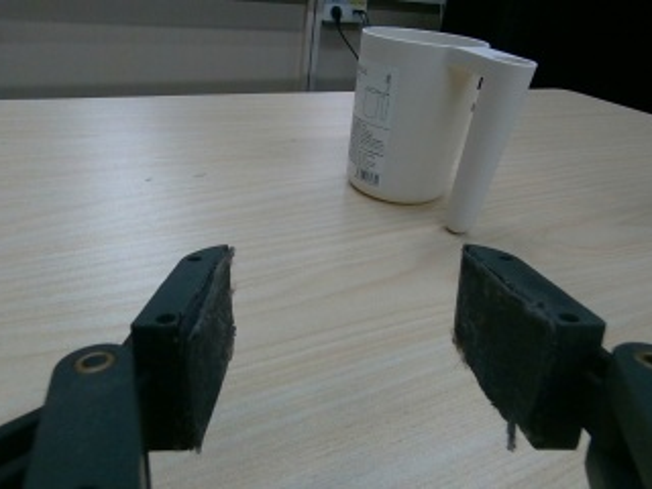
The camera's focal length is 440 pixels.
Does the mug @ <441, 86> measure less than 5 centimeters from side to side? Yes or no?

no

Tell me how far into the scene the mug @ <441, 86> sits, measured from the camera.

around 23.5 centimeters

